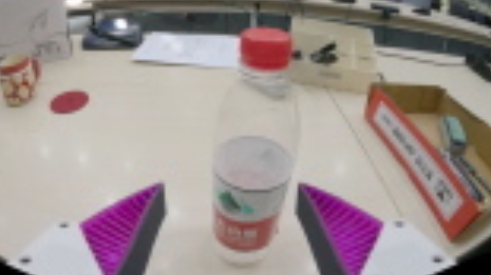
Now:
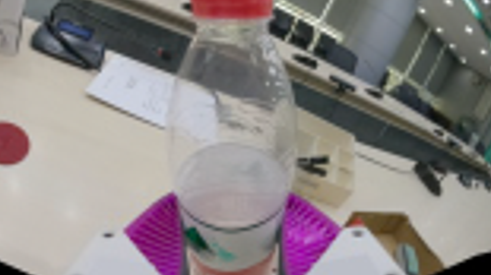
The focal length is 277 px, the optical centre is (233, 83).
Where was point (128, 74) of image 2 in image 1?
[164, 40]
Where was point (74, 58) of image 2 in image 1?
[118, 44]
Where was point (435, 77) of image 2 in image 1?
out of view
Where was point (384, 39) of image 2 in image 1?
out of view
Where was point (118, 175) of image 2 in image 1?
[158, 98]
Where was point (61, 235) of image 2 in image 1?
[111, 138]
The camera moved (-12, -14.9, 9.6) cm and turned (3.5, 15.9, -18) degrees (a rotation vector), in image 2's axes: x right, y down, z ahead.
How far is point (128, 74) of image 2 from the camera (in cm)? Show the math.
Same point in image 1: (164, 40)
Lens distortion: too large to triangulate
Estimated depth: about 64.2 cm
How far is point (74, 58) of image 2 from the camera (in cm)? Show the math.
Same point in image 1: (118, 44)
Lens distortion: too large to triangulate
Estimated depth: about 58.3 cm
